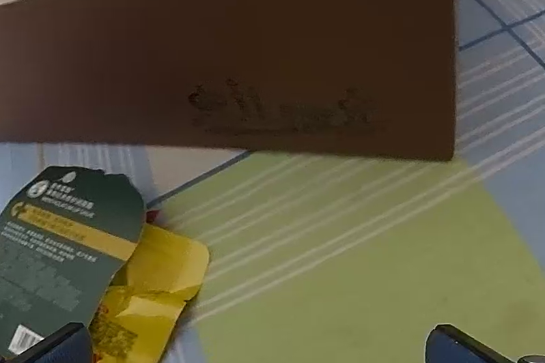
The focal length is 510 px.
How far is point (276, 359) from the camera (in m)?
0.214
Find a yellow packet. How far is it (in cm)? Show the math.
Pixel: (137, 314)
Edges: (95, 313), (163, 350)
Apparent size = √((163 - 95)² + (350 - 313)²) = 77 px
Actual size ≈ 3.6 cm
Distance from the camera = focal length · actual size / apparent size = 510 · 3.6 / 77 = 23.8 cm
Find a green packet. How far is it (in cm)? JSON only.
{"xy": [46, 262], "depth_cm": 23.5}
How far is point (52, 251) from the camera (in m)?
0.238
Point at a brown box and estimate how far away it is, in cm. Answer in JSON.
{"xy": [327, 49], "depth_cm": 18.9}
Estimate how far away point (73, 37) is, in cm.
21.8
